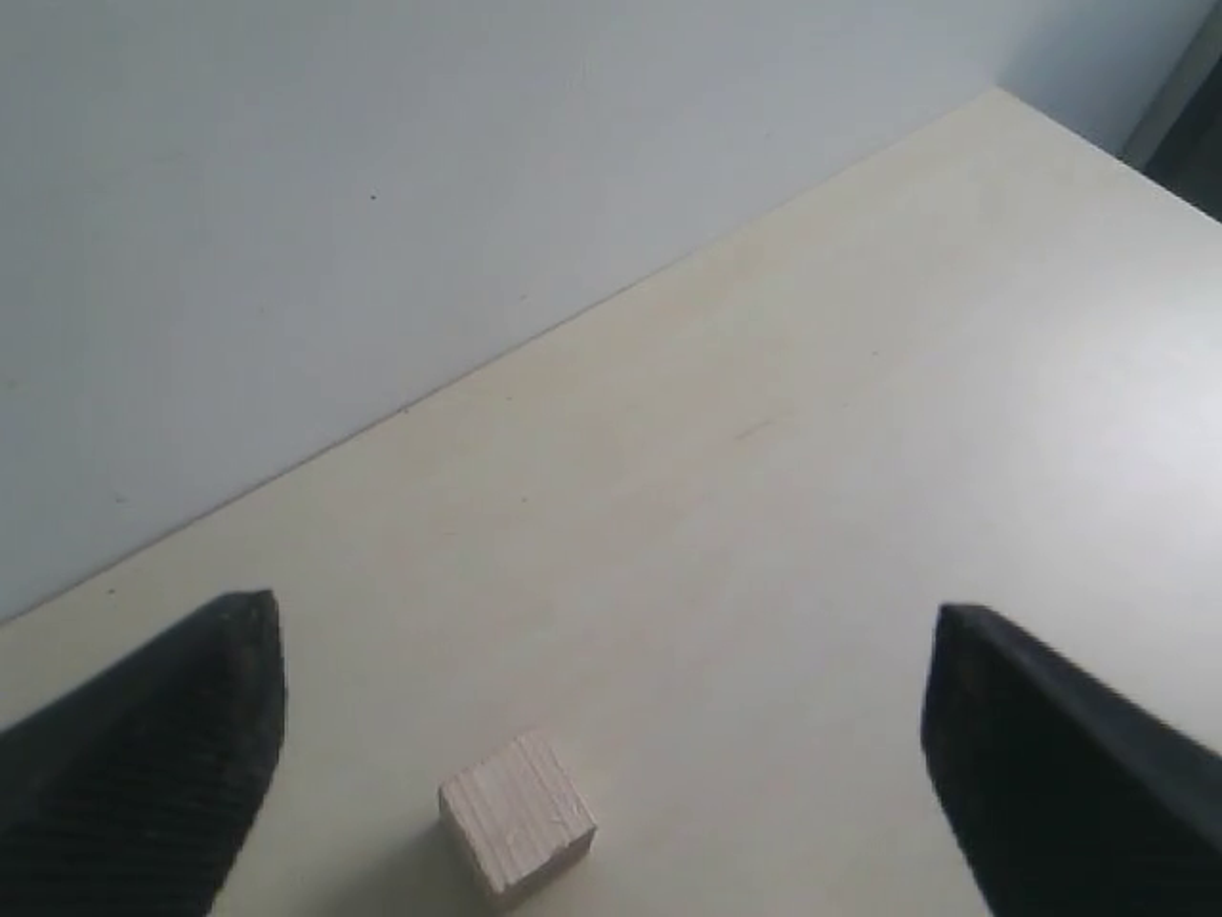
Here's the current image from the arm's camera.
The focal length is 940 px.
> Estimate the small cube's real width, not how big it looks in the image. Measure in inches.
2.0 inches
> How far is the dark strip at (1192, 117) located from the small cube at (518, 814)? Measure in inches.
49.8 inches
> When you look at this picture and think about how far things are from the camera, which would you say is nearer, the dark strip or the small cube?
the small cube
